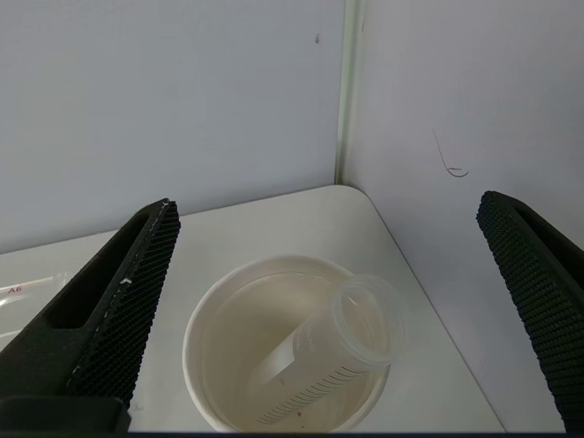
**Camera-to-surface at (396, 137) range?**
9.7 inches.

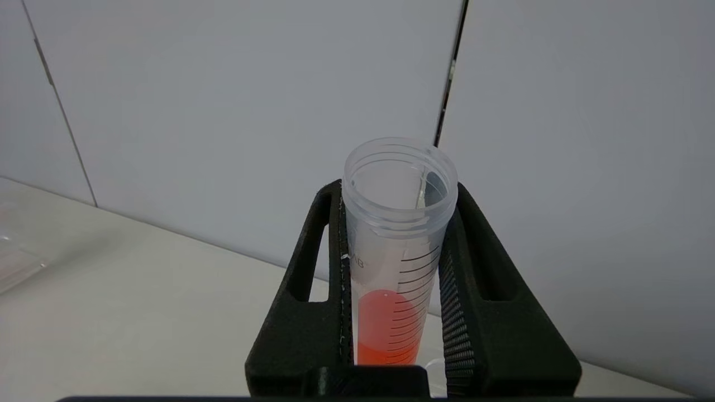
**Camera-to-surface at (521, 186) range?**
10.7 inches.

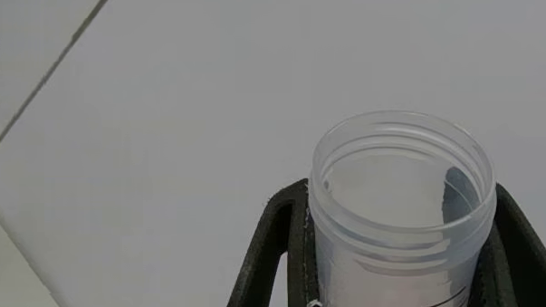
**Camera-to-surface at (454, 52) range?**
13.8 inches.

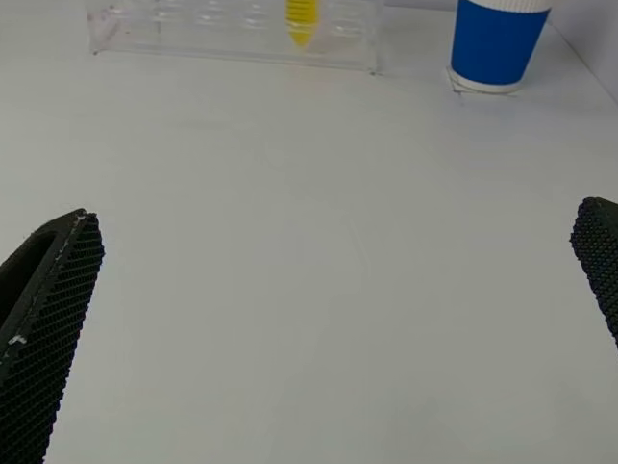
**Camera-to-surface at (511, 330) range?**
11.7 inches.

